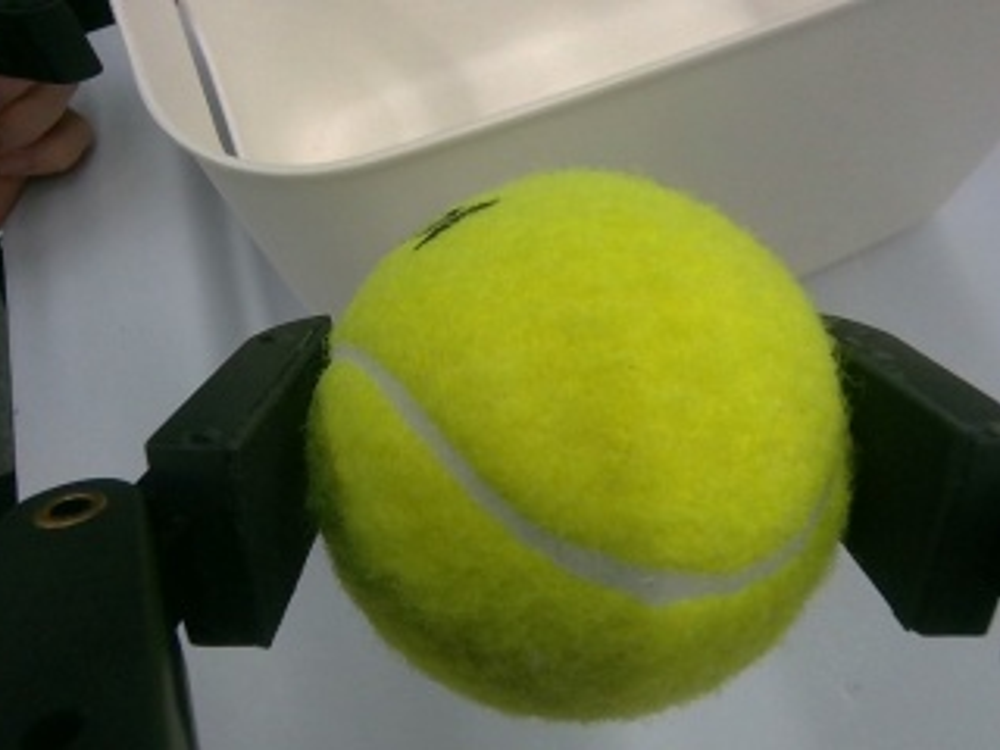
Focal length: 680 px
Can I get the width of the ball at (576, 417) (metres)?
0.063
